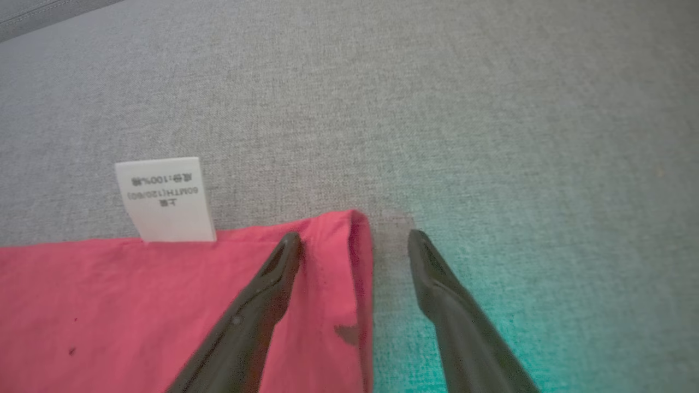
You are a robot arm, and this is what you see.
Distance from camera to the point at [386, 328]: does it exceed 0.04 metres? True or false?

True.

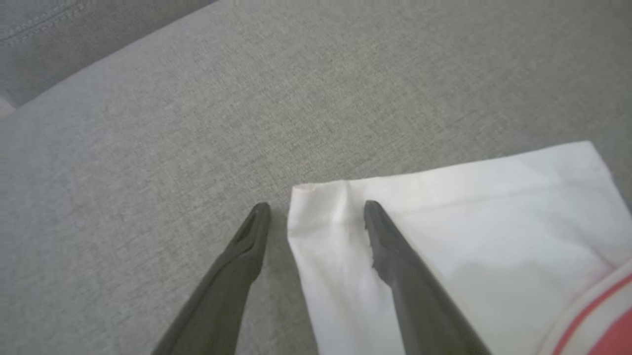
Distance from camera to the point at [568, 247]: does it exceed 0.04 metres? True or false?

True.

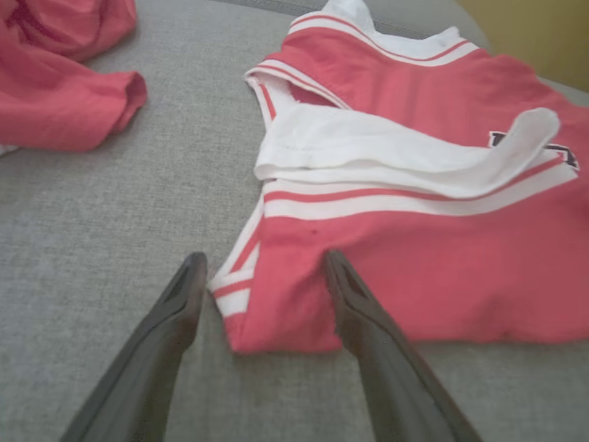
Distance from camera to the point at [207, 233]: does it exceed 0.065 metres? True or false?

True.

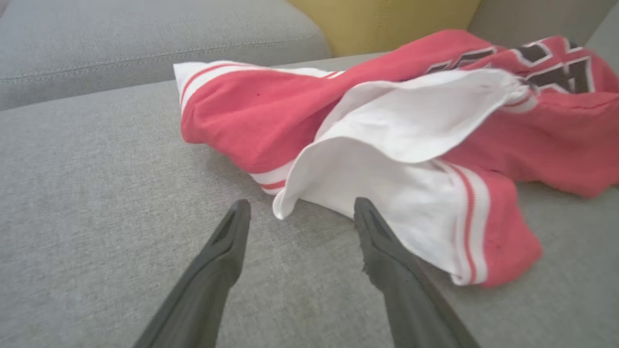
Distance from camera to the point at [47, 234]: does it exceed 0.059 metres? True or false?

True.

